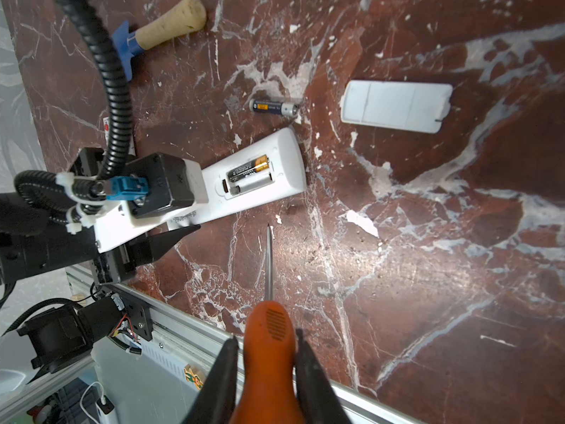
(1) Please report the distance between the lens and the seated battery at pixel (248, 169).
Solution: I'd say 0.204 metres.
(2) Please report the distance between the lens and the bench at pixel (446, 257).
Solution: I'd say 0.166 metres.
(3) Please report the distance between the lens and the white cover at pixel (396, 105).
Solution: I'd say 0.159 metres.
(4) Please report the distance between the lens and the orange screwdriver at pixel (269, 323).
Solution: I'd say 0.098 metres.
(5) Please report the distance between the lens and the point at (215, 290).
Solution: I'd say 0.297 metres.
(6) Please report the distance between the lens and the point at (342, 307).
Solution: I'd say 0.212 metres.
